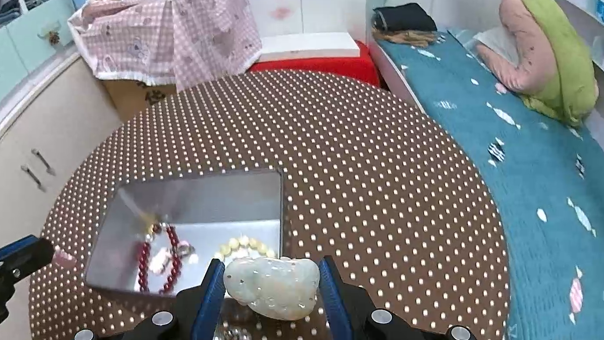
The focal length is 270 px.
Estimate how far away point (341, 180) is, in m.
0.266
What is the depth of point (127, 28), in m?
0.711
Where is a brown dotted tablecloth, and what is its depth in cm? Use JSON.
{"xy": [384, 191], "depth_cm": 25.0}
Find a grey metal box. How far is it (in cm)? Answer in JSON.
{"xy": [195, 191], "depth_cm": 21.6}
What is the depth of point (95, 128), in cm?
91.9
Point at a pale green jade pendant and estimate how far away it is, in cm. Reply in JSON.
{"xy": [272, 287], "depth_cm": 11.4}
